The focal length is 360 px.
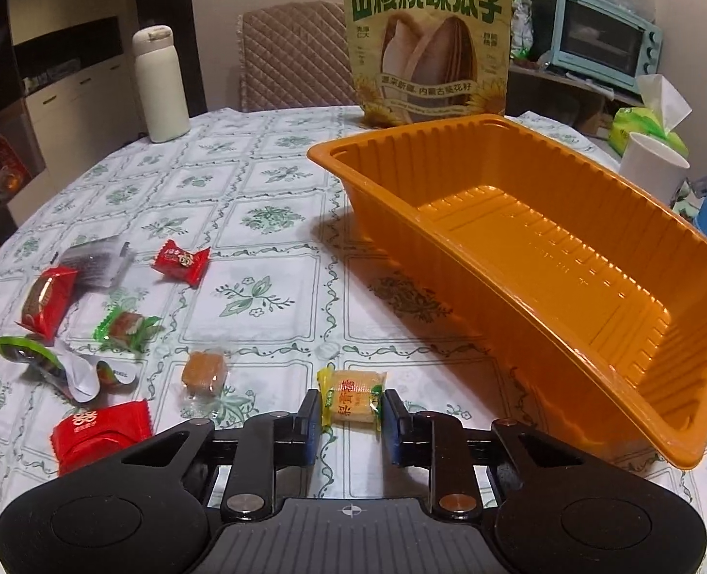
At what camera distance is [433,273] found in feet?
0.66

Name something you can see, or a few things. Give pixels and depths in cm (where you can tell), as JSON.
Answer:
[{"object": "small amber cube candy", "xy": [204, 372], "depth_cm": 17.3}, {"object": "white flask", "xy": [161, 83], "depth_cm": 41.4}, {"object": "small red candy", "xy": [180, 260], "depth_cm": 22.9}, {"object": "yellow wrapped sweet", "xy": [352, 397], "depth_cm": 14.5}, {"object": "green wrapped candy", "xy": [127, 326], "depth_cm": 19.0}, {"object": "clear packet", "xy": [95, 263]}]

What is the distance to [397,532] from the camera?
4.8 cm

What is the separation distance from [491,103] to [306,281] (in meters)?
0.31

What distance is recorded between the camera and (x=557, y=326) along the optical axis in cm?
12.2

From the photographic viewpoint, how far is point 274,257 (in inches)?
9.91

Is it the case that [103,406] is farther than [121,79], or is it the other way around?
[121,79]

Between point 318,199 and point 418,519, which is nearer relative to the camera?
point 418,519

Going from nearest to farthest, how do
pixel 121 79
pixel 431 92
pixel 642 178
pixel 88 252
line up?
pixel 88 252 → pixel 642 178 → pixel 431 92 → pixel 121 79

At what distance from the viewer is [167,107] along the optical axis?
0.44 meters

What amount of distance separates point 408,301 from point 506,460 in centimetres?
15.3

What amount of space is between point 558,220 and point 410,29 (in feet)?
0.86

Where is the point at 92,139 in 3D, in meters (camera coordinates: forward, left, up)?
(1.915, 1.827, 1.078)

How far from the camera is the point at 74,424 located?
13.0 centimetres

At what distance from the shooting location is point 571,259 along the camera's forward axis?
25.3cm

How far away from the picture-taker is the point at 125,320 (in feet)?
0.64

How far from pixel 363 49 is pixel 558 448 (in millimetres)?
445

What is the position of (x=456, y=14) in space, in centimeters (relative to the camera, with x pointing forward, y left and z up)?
(29.9, -11.1, 29.7)
